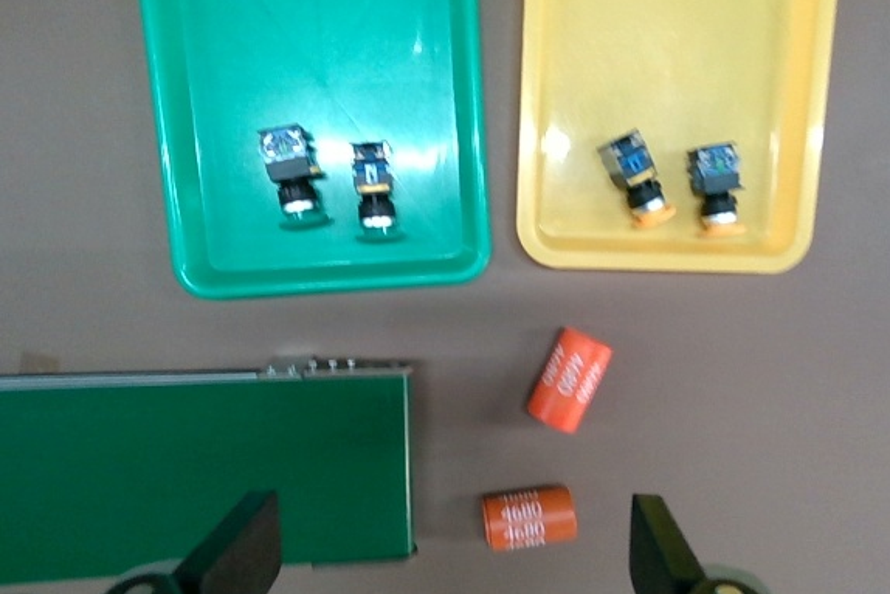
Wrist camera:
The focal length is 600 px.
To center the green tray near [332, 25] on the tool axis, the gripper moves twelve centimetres left and twenty-four centimetres up.
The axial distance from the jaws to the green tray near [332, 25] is thirty-five centimetres.
